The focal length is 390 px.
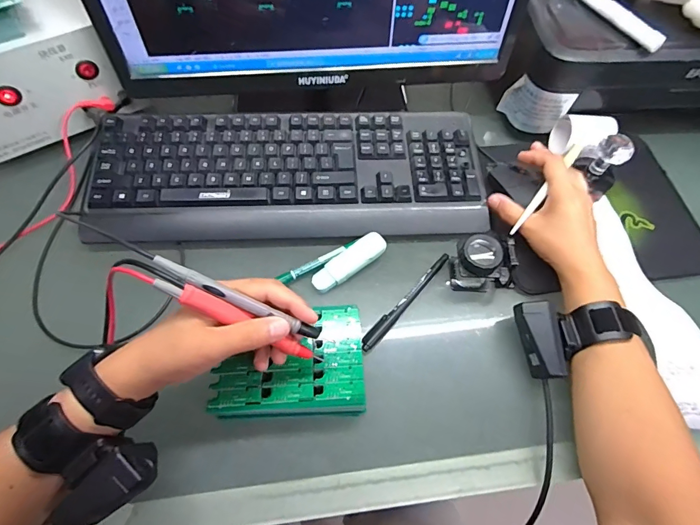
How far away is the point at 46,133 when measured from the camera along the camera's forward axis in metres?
0.467

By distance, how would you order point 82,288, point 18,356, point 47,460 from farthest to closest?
point 82,288, point 18,356, point 47,460

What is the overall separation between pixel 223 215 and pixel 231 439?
22.2 centimetres

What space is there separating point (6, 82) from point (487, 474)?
605 millimetres

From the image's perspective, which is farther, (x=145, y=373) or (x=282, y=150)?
(x=282, y=150)

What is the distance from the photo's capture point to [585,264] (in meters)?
0.376

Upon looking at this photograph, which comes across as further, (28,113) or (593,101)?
(593,101)

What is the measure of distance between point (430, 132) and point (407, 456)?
35.3 centimetres

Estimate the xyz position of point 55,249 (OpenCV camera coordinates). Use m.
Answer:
(-0.317, -0.014, 0.424)

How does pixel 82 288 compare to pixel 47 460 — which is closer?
pixel 47 460

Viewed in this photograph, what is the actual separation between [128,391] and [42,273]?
8.99 inches

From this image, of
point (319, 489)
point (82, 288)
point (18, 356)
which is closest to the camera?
point (319, 489)

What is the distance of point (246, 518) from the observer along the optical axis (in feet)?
1.045

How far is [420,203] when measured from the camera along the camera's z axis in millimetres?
440

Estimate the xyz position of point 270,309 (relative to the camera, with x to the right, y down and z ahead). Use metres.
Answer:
(-0.059, 0.035, 0.293)

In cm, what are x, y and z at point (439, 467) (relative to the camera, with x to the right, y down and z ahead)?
(7.8, 17.8, 34.2)

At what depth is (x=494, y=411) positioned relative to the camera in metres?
0.369

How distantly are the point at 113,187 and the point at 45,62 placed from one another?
144 millimetres

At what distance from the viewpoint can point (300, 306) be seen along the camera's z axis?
0.297 m

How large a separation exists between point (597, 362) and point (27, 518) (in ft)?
1.485

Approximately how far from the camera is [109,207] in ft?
1.371

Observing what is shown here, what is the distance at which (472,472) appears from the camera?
1.126ft

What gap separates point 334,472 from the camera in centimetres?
33.6
